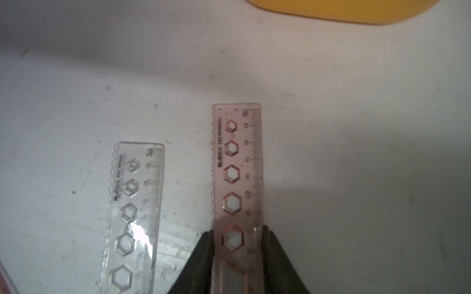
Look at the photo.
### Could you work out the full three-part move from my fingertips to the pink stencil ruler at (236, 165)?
0.000 metres to the right, 0.033 metres up, 0.022 metres forward.

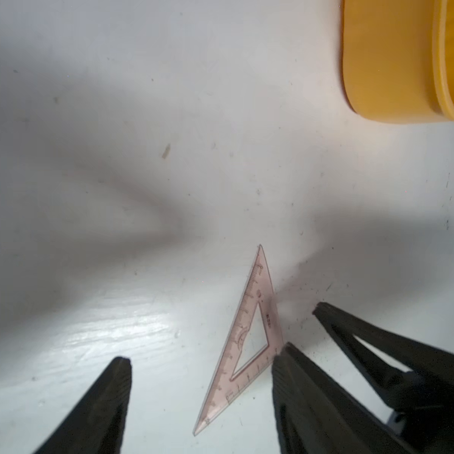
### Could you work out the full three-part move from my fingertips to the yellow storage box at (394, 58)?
0.123 metres to the right, 0.102 metres up, 0.128 metres forward.

